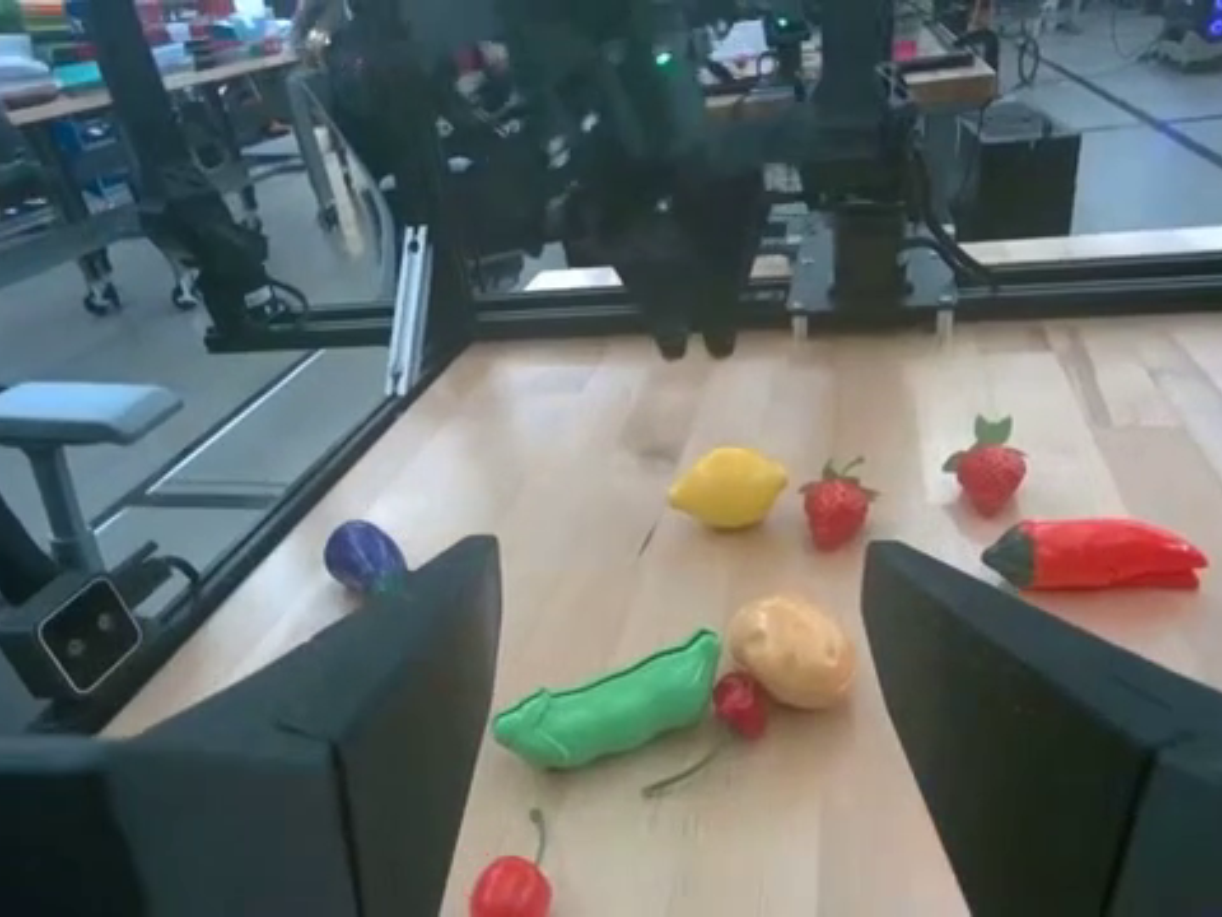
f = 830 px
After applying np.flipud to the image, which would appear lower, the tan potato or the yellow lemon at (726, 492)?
The yellow lemon.
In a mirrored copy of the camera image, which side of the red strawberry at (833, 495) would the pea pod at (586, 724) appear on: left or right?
Right.
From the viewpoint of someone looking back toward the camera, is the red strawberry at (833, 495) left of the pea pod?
Yes.
